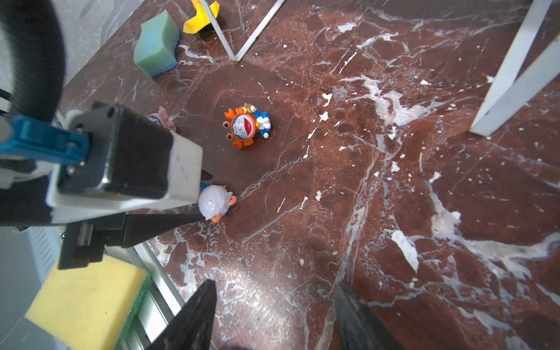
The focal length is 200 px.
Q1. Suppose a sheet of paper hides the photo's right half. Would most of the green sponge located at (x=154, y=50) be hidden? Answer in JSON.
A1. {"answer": "no"}

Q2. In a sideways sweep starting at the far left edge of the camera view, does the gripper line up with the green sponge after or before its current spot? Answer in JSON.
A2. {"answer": "before"}

